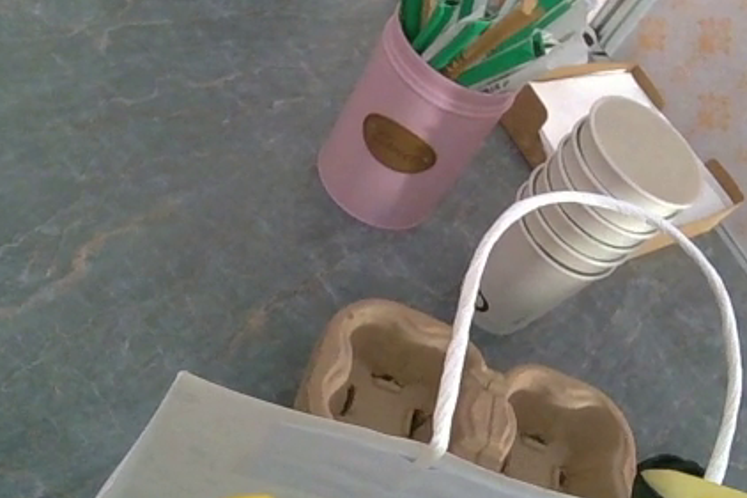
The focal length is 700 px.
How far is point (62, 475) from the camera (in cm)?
36.0
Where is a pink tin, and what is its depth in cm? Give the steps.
Pixel: (392, 160)
Opposite edges: (349, 98), (459, 173)
Span in the image = √((459 - 349)² + (173 - 98)²) = 133 px
Physical span ≈ 9.8 cm
Depth = focal length × physical span / span in the image = 700 × 9.8 / 133 = 51.6 cm
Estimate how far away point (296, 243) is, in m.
0.514
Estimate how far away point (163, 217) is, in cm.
47.4
